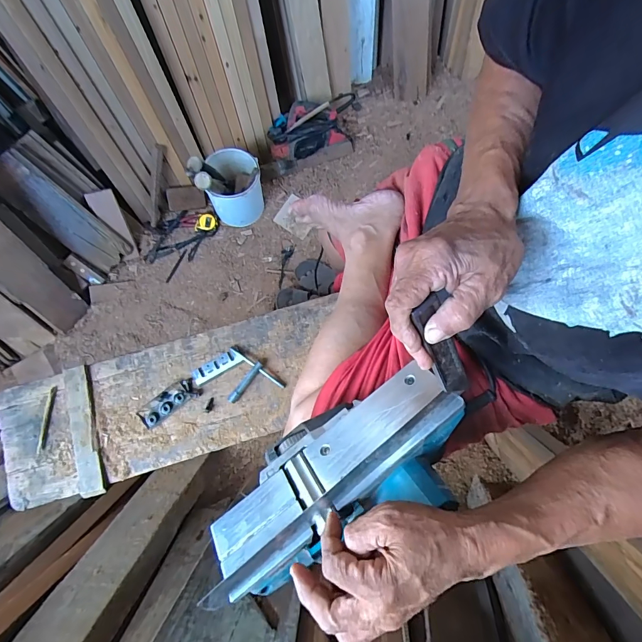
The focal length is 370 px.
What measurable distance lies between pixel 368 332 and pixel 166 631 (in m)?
0.51

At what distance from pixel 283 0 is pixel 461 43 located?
2.441 feet

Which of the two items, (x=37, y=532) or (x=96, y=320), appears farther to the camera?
(x=96, y=320)

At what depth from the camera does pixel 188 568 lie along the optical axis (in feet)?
2.65

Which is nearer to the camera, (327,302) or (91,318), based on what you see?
(327,302)

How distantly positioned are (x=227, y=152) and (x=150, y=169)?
0.25m

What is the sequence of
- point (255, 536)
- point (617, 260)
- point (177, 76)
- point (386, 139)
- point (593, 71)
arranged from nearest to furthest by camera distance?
point (593, 71)
point (617, 260)
point (255, 536)
point (177, 76)
point (386, 139)

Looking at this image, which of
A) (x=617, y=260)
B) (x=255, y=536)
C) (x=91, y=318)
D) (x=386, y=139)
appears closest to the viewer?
(x=617, y=260)

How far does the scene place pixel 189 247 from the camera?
1.28 metres

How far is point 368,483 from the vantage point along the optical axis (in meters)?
0.34

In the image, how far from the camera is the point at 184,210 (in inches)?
51.09

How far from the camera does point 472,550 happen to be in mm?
286

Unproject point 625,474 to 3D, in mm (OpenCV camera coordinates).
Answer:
(261, 131, 316)

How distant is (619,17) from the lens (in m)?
0.20

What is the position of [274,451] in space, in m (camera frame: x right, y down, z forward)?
(-0.051, 0.144, 0.411)

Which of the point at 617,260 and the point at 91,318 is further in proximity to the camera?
the point at 91,318

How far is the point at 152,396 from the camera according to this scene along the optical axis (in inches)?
23.29

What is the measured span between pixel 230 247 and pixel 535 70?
109.2 centimetres

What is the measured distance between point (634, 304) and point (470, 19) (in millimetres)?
1593

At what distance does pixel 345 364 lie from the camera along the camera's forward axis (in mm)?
495

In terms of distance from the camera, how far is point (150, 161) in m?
1.14

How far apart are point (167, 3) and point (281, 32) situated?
356 mm

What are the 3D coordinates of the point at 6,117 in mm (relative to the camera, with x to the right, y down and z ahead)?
(-951, -615, 1131)
